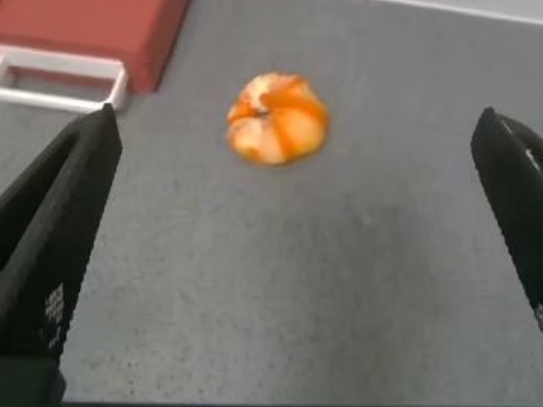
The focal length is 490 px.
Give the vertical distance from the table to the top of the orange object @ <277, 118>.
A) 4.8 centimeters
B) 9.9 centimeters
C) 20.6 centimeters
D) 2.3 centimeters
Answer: A)
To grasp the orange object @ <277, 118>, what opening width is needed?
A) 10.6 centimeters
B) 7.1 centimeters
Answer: A)
